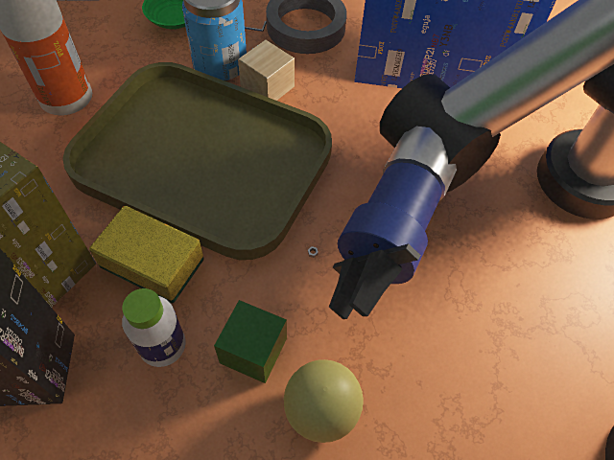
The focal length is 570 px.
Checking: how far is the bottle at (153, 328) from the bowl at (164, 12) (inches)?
around 19.3 inches
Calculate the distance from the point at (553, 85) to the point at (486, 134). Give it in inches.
around 2.7 inches
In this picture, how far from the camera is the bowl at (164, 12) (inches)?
around 30.5 inches
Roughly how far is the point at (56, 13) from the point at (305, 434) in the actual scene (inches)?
around 19.0 inches
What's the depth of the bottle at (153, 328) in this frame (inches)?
around 18.3 inches
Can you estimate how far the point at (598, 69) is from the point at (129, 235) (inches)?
around 17.6 inches
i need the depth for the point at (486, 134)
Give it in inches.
around 20.7 inches
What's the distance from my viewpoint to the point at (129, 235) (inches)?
around 21.7 inches
